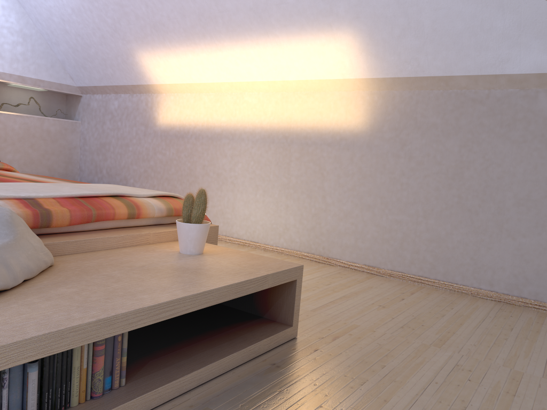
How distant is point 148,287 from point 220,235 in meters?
2.58

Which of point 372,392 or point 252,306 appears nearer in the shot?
point 372,392

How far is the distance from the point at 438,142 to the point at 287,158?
1.13 m

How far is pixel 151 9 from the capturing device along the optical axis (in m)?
3.64

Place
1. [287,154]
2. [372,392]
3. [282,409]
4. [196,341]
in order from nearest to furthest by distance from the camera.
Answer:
[282,409], [372,392], [196,341], [287,154]

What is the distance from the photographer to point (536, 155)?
2671 millimetres

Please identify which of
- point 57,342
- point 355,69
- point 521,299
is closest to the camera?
point 57,342

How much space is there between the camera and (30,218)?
171cm

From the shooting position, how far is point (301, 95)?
3520 mm

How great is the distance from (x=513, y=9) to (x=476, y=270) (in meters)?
1.47

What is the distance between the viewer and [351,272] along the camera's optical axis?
3.23 m

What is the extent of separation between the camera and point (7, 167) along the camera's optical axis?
11.2 ft

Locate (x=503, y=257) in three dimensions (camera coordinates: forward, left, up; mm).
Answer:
(2780, -1353, -306)

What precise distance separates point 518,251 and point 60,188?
97.7 inches

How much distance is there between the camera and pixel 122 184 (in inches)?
185

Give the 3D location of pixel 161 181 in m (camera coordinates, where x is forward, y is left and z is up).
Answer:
(4.39, 1.04, 0.22)

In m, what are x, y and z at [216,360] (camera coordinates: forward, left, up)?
(1.54, 0.19, -0.51)

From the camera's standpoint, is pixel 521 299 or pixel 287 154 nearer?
pixel 521 299

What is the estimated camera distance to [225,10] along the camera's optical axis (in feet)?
10.9

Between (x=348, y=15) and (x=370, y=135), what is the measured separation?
79 centimetres

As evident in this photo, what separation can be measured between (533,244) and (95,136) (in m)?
4.12

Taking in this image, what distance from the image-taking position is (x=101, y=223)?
79.1 inches

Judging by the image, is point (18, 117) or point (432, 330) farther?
point (18, 117)
